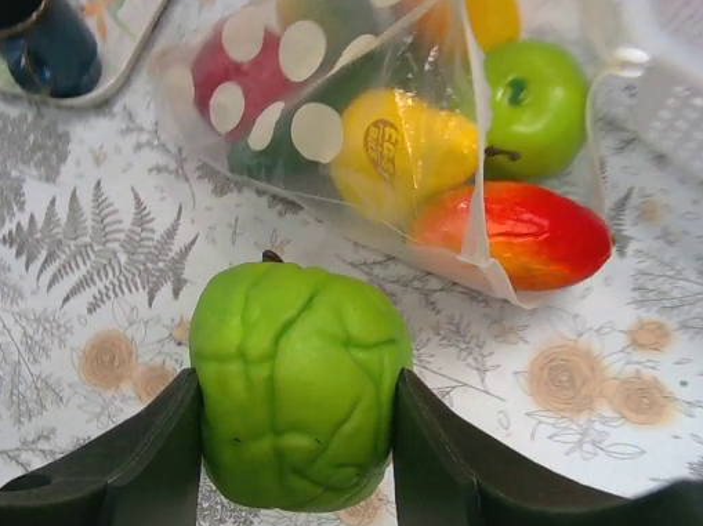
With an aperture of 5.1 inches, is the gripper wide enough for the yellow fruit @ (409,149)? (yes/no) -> yes
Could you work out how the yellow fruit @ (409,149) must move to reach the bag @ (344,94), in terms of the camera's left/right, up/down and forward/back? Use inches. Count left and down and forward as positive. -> [1.2, -1.1, 0.2]
